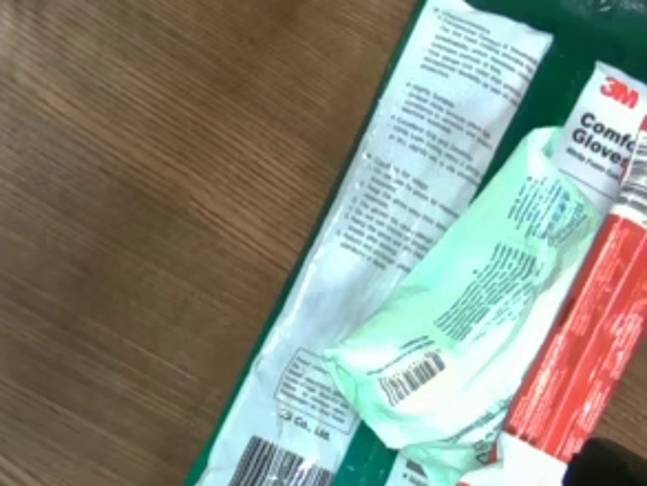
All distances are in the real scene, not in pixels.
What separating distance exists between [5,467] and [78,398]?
0.128 ft

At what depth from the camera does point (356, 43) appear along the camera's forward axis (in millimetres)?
303

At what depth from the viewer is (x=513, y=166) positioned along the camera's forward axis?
0.274 meters

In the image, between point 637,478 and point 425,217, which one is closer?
point 637,478

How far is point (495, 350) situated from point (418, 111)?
9.6 centimetres

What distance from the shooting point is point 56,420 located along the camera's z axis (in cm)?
26.9

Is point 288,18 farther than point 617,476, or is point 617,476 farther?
point 288,18

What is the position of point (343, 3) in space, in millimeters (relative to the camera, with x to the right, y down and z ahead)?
(7, -100, 302)

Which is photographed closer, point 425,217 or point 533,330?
point 533,330

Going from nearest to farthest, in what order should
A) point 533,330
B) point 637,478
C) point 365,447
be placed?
point 637,478 → point 533,330 → point 365,447

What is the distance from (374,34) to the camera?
30.5cm

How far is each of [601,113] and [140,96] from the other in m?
0.184

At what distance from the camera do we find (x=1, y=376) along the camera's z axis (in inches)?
10.44

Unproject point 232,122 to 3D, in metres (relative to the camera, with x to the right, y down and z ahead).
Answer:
(-0.037, -0.049, 0.290)

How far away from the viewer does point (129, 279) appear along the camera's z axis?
0.278 metres

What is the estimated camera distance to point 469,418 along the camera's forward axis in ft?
0.849

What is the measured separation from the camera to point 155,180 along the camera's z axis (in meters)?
0.282

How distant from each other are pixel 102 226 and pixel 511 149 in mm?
164

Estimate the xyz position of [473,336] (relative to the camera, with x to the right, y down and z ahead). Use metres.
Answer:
(0.050, 0.032, 0.260)

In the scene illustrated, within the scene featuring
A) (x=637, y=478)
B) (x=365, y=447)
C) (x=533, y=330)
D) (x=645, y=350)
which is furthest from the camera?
(x=645, y=350)

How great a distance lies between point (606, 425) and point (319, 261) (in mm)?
140

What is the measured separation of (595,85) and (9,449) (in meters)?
0.273

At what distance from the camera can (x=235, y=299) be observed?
0.943ft
